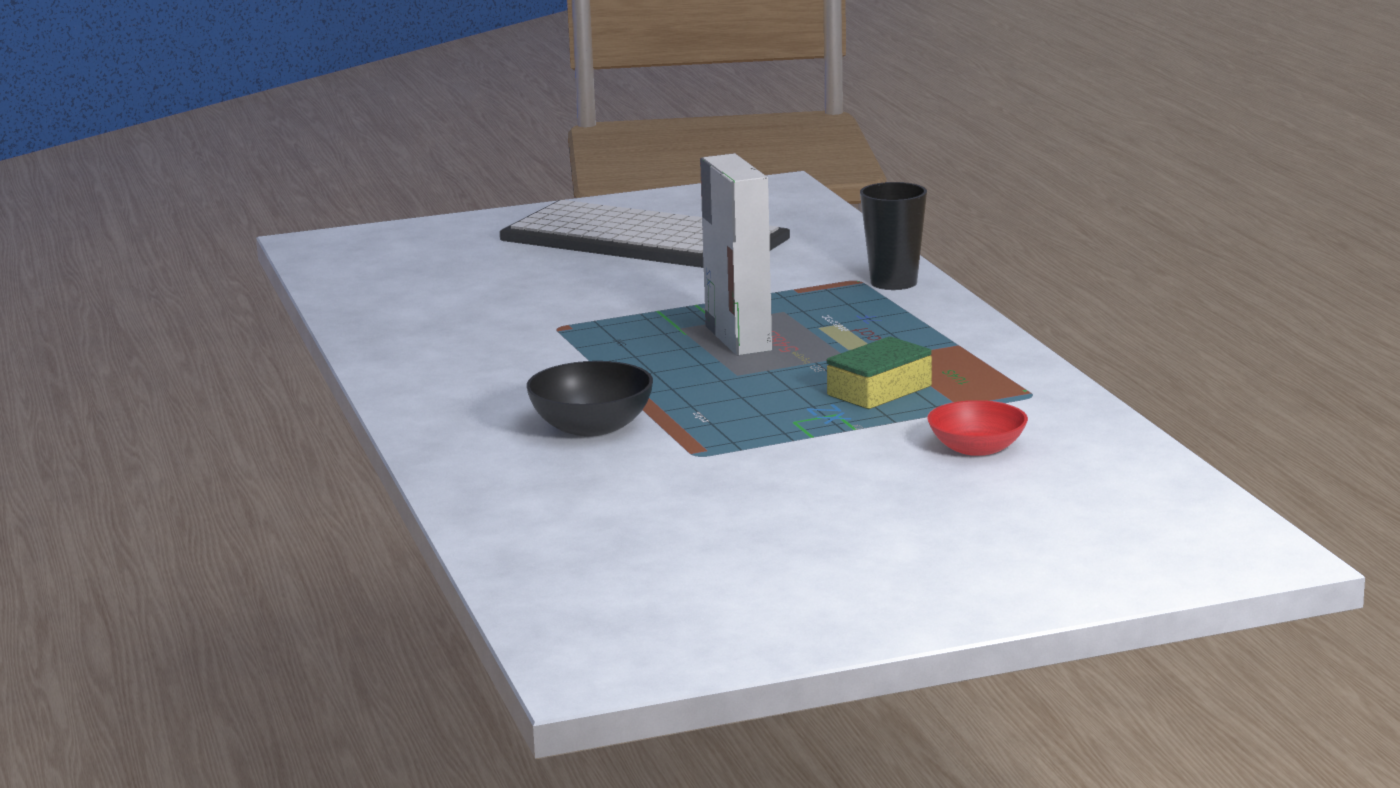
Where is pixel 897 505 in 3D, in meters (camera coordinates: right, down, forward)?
(0.166, 0.094, 2.174)

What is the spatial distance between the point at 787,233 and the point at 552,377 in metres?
0.563

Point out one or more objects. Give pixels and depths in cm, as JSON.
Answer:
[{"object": "sponge", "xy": [879, 372], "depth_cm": 237.9}, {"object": "box", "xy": [736, 253], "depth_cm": 249.6}]

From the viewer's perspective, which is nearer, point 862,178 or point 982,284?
point 862,178

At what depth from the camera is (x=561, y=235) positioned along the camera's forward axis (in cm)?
288.1

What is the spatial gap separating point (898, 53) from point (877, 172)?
8.920 ft

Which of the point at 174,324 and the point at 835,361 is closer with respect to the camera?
the point at 835,361

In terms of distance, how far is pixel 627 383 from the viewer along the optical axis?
239.4 cm

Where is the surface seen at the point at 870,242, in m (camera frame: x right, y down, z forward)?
(0.178, -0.158, 2.698)

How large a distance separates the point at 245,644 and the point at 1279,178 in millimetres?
2655

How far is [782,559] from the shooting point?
6.819 ft

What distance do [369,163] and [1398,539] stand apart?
2677 millimetres

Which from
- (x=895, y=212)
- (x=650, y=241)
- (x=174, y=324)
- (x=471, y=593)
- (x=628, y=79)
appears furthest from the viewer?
(x=628, y=79)

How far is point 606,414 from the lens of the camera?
230.8 centimetres

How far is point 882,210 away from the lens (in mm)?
2670

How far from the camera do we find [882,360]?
2397 millimetres

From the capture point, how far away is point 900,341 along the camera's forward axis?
244.5 centimetres

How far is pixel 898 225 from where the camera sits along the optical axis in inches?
105.30
